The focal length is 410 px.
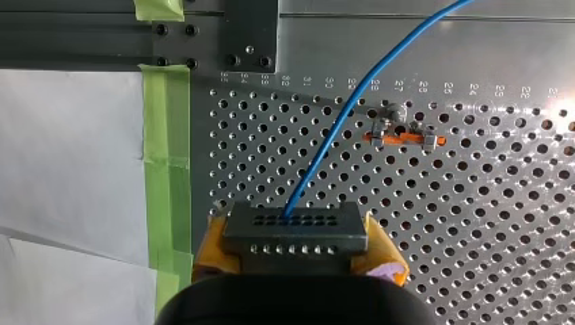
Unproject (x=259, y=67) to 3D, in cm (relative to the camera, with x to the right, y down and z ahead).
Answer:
(-2.7, -9.6, 36.8)

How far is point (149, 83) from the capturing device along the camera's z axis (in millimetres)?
401

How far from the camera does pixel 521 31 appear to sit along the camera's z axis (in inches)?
12.73

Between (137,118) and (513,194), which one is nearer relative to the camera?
(513,194)

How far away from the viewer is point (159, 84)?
1.310 feet

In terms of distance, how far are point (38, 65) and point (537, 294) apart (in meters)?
0.54

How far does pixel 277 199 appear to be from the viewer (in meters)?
0.40

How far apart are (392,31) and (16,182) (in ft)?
1.43

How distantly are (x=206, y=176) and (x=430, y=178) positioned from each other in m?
0.21

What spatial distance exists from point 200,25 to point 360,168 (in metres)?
0.20

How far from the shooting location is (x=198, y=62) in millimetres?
386

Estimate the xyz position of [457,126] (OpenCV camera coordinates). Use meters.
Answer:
(0.143, -0.040, 0.349)

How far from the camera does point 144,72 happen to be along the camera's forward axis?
1.310 ft

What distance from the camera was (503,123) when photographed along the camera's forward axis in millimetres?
341

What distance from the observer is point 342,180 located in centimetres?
38.2

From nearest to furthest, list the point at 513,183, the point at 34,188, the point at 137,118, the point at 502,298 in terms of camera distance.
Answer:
the point at 513,183 → the point at 502,298 → the point at 137,118 → the point at 34,188

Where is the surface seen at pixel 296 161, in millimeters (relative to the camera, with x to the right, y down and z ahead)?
(7, -12, 386)

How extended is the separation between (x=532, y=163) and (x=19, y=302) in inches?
23.39

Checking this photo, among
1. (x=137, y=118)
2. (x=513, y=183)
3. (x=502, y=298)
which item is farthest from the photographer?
(x=137, y=118)

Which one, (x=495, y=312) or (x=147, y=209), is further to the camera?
(x=147, y=209)

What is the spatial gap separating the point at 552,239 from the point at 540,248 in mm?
13

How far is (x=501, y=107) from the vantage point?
0.34 m

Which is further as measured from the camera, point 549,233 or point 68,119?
point 68,119
